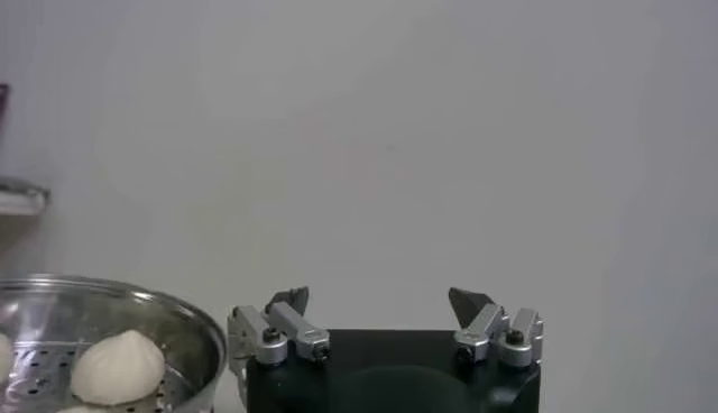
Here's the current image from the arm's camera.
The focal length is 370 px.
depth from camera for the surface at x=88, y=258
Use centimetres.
Approx. 71.3 cm.
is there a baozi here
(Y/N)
Y.
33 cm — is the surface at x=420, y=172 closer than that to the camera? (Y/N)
N.
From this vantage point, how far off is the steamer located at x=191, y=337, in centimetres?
Approx. 38.3 cm.
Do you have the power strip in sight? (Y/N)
N.
